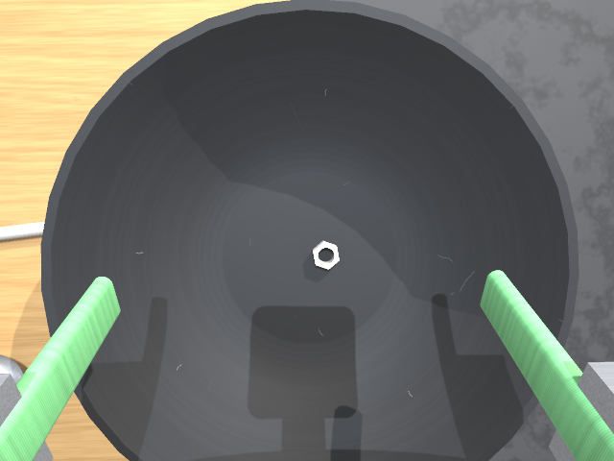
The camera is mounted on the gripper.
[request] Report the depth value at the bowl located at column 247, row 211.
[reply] Around 160 mm.
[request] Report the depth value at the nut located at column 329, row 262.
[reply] Around 159 mm.
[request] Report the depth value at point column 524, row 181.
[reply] Around 128 mm.
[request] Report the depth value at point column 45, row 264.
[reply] Around 120 mm.
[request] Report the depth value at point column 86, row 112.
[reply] Around 159 mm.
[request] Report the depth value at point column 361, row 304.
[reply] Around 165 mm.
